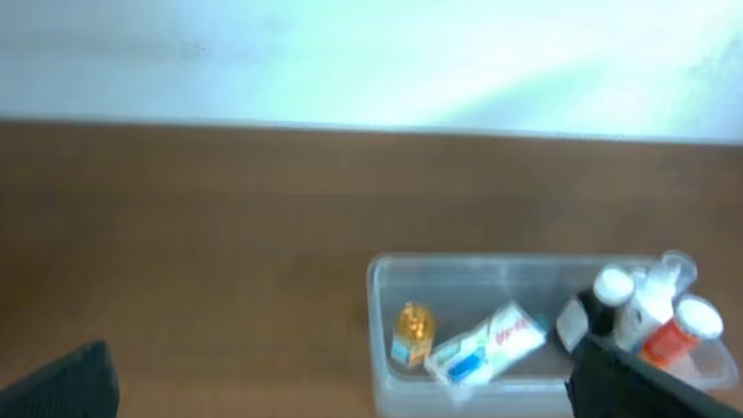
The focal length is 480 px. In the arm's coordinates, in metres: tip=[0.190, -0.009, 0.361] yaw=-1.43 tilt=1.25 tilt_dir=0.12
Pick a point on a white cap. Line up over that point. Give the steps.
White cap: pixel (614, 286)
Spot straight below the gripper: below the image
Offset right in the image: about 0.272 m
Offset up in the image: about 0.215 m
Image right, in the arm's axes = (cos(yaw), sin(yaw)) = (cos(-1.43), sin(-1.43)) = (0.140, -0.990)
Image up, in the arm's axes = (-sin(yaw), cos(yaw)) = (0.990, 0.140)
Move = offset right * image right + offset up * image up = 0.272 * (0.140, -0.990) + 0.215 * (0.990, 0.140) = (0.251, -0.239) m
Target = tip + move = (0.190, -0.009) + (0.251, -0.239) = (0.441, -0.248) m
Distance to move = sqrt(0.251^2 + (-0.239)^2) = 0.347 m
Lined up before the move (within 0.02 m)? 0.347 >= 0.02, so no
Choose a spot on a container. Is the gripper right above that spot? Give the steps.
Container: pixel (461, 284)
Spot straight below the gripper: below the image
Offset right in the image: about 0.140 m
Offset up in the image: about 0.238 m
Image right, in the arm's axes = (cos(yaw), sin(yaw)) = (cos(-1.43), sin(-1.43)) = (0.140, -0.990)
Image up, in the arm's axes = (-sin(yaw), cos(yaw)) = (0.990, 0.140)
Move = offset right * image right + offset up * image up = 0.140 * (0.140, -0.990) + 0.238 * (0.990, 0.140) = (0.255, -0.105) m
Target = tip + move = (0.190, -0.009) + (0.255, -0.105) = (0.445, -0.114) m
Distance to move = sqrt(0.255^2 + (-0.105)^2) = 0.276 m
Lined up (within 0.02 m)? 0.276 >= 0.02, so no
